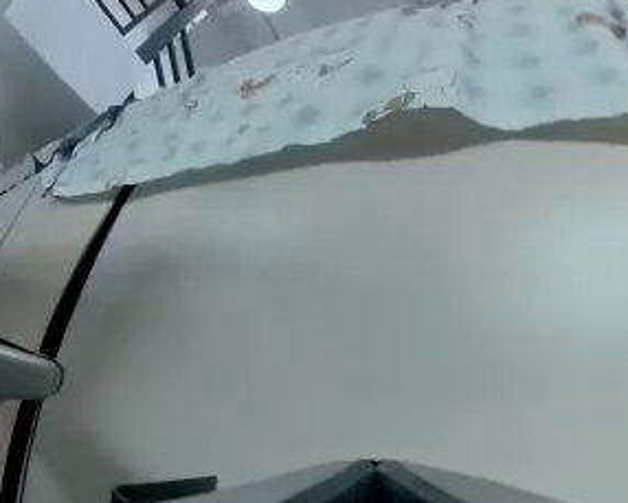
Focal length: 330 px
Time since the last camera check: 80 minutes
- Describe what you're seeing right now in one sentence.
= I see a large, smooth pale surface with a light blue patterned cloth along its far side, a curved black strip on the left and a bright light overhead.
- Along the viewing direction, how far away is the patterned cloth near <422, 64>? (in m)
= 0.35
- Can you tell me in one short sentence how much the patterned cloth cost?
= I can't tell what the cloth cost from a picture.
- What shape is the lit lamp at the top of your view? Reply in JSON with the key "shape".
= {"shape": "round"}
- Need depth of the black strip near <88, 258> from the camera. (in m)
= 0.61
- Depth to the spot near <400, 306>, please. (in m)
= 0.25
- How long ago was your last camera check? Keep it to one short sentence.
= My last camera check was 80 minutes ago.
